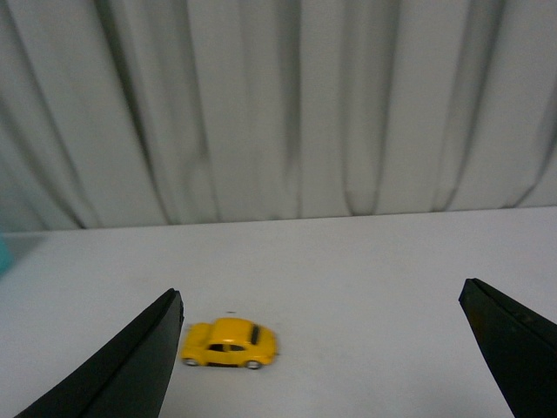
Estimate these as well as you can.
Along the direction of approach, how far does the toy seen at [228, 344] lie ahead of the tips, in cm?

approximately 16.5 centimeters

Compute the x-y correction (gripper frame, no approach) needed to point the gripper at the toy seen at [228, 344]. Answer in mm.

60 millimeters left, 225 millimeters down

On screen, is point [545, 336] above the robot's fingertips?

no

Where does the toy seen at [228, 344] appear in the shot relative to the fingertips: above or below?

below

